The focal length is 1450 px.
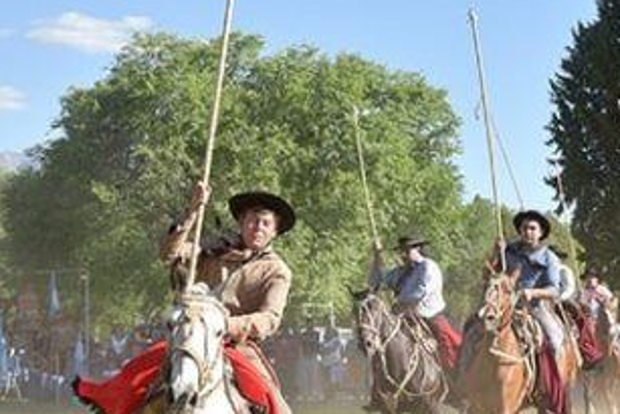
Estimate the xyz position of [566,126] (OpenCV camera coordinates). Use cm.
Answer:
(761, -240, 4297)

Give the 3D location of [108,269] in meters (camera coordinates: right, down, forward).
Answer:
(-8.93, 2.78, 64.49)

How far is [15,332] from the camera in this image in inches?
2195

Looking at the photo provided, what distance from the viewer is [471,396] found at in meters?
16.2

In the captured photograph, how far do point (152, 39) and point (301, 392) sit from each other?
2978 centimetres

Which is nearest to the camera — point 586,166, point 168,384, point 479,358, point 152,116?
point 168,384

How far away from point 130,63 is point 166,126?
222 inches

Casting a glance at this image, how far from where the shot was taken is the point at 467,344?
1673cm

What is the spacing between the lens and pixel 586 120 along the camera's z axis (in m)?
42.2

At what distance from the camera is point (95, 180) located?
6622 cm

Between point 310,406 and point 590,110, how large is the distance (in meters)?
12.1

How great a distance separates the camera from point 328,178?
63502 millimetres

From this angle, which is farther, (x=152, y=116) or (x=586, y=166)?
(x=152, y=116)

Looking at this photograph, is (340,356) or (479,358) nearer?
(479,358)

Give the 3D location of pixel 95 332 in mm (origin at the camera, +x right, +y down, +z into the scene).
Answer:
(-10545, 6183, 71729)

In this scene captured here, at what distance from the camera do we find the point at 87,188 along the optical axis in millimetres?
67354

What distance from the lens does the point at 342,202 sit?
6276 centimetres

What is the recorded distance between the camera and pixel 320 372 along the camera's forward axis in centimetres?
4339

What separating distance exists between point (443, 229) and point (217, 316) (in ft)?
199

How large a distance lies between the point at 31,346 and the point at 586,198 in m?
20.8

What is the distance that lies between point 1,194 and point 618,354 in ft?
181

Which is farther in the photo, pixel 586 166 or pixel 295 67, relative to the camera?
pixel 295 67

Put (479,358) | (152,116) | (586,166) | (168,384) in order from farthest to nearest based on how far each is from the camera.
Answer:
(152,116), (586,166), (479,358), (168,384)
